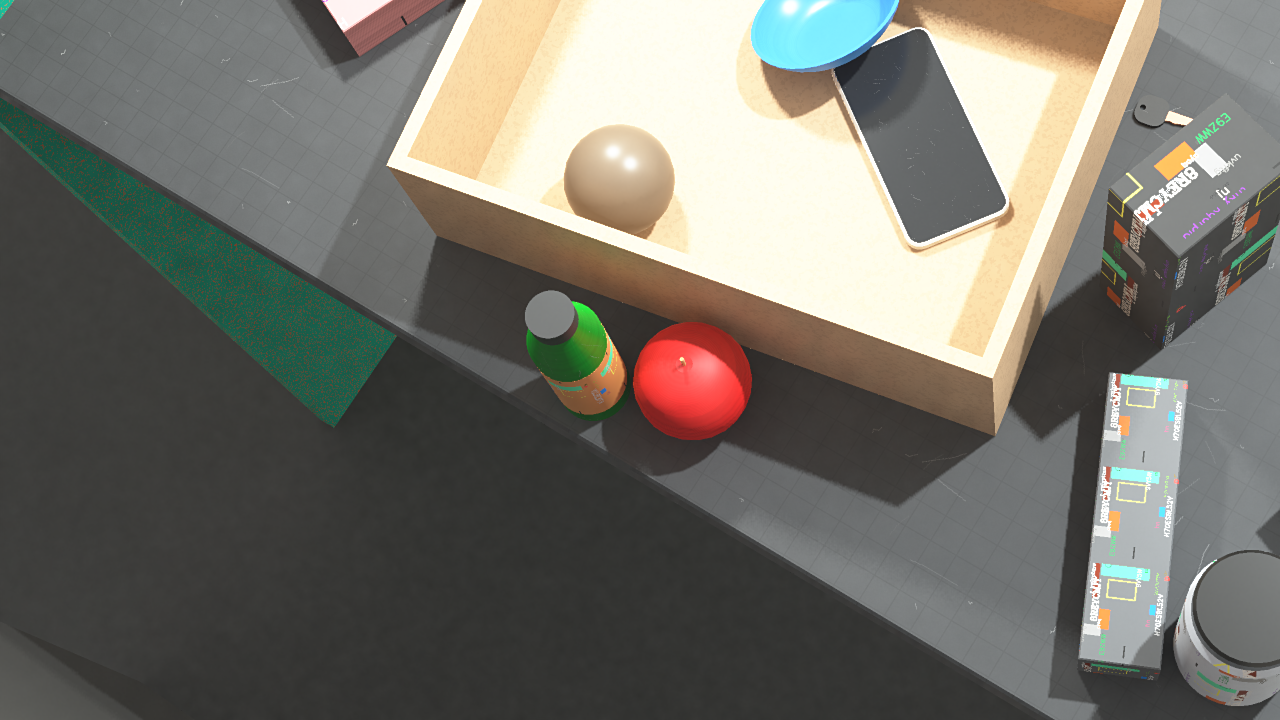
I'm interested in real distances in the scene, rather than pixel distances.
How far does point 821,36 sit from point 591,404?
0.30m

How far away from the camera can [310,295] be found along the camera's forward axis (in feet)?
7.15

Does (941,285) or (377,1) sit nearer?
(941,285)

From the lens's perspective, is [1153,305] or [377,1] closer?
[1153,305]

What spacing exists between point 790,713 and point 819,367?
0.93 meters

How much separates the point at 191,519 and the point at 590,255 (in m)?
1.19

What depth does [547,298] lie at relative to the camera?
1.25 meters

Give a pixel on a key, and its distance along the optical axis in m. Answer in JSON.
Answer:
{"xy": [1157, 113], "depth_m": 1.369}

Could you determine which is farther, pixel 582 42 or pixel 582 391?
pixel 582 42

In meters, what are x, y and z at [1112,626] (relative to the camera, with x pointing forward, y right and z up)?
(1.237, 0.277, -0.156)

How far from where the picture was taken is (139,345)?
96.80 inches

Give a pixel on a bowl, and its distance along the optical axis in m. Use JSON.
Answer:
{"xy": [818, 31], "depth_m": 1.419}

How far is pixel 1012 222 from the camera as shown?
1363 millimetres

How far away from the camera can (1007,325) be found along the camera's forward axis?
48.03 inches

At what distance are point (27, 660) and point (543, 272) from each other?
2.359 feet

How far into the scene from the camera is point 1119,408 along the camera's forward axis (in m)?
1.28

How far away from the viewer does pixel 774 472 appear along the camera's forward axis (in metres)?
1.34

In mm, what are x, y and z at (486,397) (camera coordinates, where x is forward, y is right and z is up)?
(2364, -172, -42)

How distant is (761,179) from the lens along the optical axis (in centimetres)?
140.2
